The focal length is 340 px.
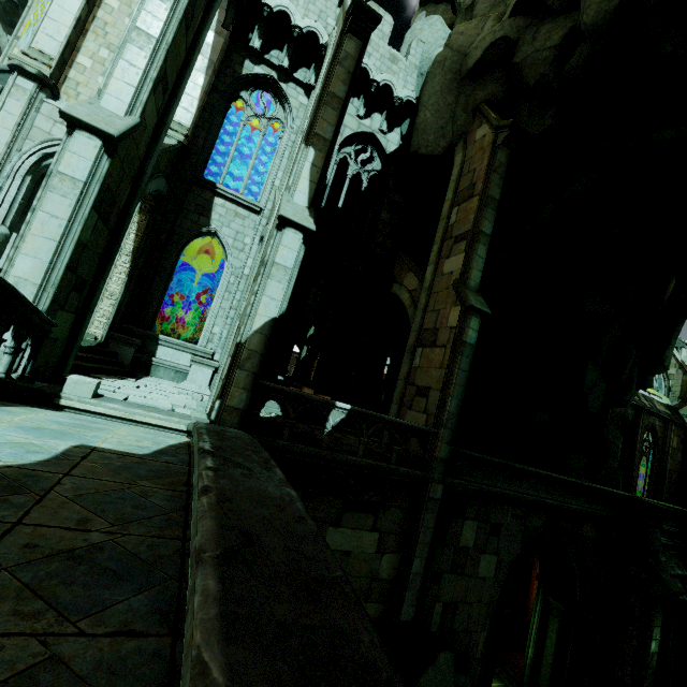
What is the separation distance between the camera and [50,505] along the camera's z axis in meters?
2.22

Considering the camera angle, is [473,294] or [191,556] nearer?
[191,556]

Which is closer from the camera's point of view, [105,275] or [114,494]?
[114,494]

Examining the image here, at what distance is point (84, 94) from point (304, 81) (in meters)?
8.13

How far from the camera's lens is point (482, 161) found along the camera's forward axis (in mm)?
11891

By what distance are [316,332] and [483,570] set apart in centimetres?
2613

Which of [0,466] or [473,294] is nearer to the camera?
[0,466]

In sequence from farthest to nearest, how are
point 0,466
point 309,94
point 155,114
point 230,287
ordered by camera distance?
point 309,94, point 230,287, point 155,114, point 0,466

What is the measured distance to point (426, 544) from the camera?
930 centimetres

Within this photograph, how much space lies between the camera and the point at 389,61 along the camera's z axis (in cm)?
1498

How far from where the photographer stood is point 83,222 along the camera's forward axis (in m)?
6.64

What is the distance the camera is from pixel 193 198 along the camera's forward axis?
13.0 meters

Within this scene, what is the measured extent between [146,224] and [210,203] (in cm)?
256

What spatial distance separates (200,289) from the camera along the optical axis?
20.5 meters

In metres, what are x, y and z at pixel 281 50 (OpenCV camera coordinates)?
(-2.54, -12.04, 14.14)

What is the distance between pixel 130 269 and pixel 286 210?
270 inches

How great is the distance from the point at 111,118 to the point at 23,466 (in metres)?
7.27

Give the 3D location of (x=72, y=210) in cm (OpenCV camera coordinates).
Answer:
(-509, -249, 645)

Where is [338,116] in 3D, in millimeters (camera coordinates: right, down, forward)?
(-128, -6026, 9117)

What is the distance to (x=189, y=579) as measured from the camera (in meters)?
1.67

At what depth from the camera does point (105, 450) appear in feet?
11.4

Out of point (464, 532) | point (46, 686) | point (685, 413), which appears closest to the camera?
point (46, 686)

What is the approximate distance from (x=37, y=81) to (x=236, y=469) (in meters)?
14.8
